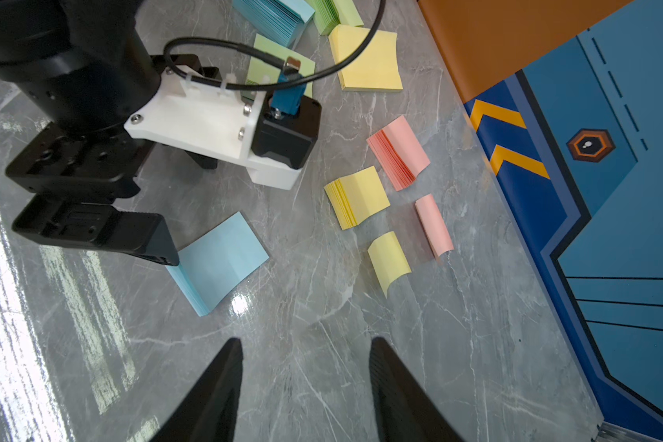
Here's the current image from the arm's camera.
[request] wrist cam: the green page located at x=350, y=17 above or below the jaws' center line, how far
[reply] Looks like 0.138 m up.
[request] Looking at the image, how far left or right of the fingertips is the blue page located at x=224, y=256?
[reply] Best guess: 0.077 m to the left.
[request] From where this photo was taken, how far away is the blue page located at x=224, y=256?
[reply] Looks like 0.243 m.
[request] how far forward must the claw go to be level with the green page located at x=350, y=17
[reply] Roughly 0.379 m ahead of the tips.
[request] If you want to line up with the thin pink paper page located at x=426, y=205, is it a left or a right move?
[reply] Right, no doubt.
[request] How far left/right must the TCP travel to sit in line with the green page located at x=350, y=17?
[reply] Should be 0.058 m to the right.
[request] How far does the thin pink paper page located at x=426, y=205 lie from the point of view of this shot?
[reply] Approximately 0.359 m.
